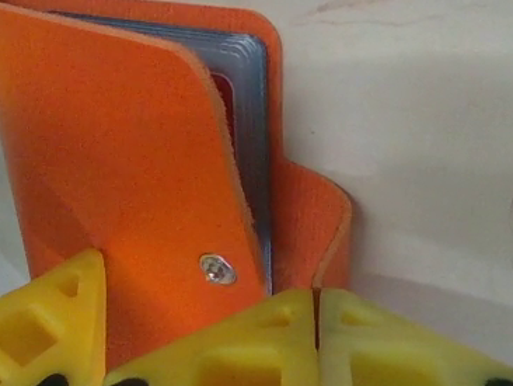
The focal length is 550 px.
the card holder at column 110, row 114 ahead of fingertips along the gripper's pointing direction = 2.4 centimeters
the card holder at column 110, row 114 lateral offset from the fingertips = 3.9 centimeters left
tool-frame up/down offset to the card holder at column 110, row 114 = 2.7 centimeters up
